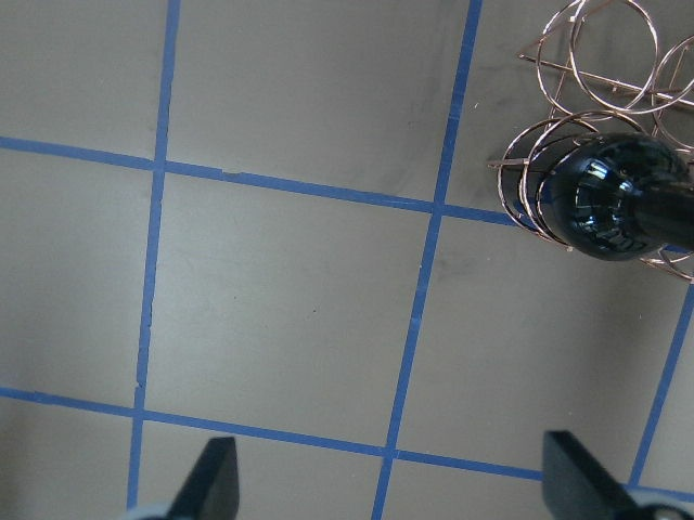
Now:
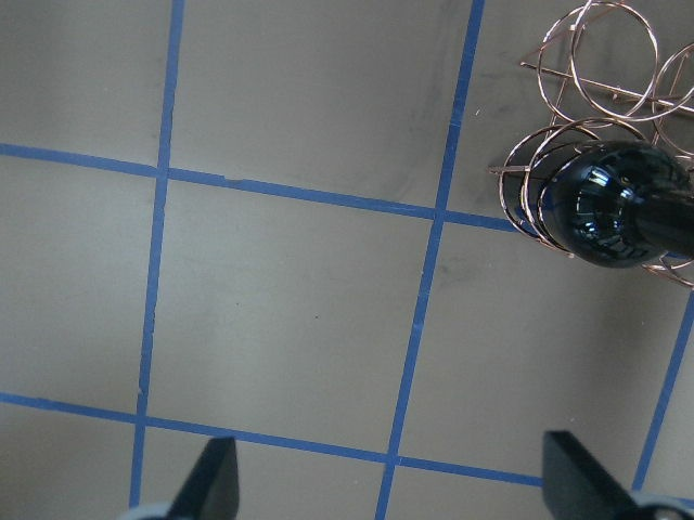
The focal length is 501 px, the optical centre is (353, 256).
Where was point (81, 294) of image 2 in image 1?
[78, 287]
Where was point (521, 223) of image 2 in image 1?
[519, 217]
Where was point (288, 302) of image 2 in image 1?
[286, 296]
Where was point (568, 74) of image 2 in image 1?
[568, 67]
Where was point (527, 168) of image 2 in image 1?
[526, 161]
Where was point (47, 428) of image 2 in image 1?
[44, 422]
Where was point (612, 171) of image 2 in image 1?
[611, 163]
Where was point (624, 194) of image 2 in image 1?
[623, 186]
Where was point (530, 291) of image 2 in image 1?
[529, 285]
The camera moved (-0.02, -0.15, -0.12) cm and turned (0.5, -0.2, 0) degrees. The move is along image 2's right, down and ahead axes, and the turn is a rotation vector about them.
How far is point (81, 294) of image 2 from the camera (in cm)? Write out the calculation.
Same point in image 1: (78, 287)
Lens distortion: small
With the camera's turn undone = (78, 287) rotated by (-0.5, 0.2, 0) degrees = (80, 291)
Disparity in y = 291 - 294 = -3 px, too small to triangulate
Estimated depth ≈ 46.0 cm
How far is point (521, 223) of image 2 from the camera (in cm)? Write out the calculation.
Same point in image 1: (519, 217)
Lens distortion: small
With the camera's turn undone = (519, 217) rotated by (-0.5, 0.2, 0) degrees = (521, 221)
Disparity in y = 221 - 223 = -2 px, too small to triangulate
Estimated depth ≈ 41.4 cm
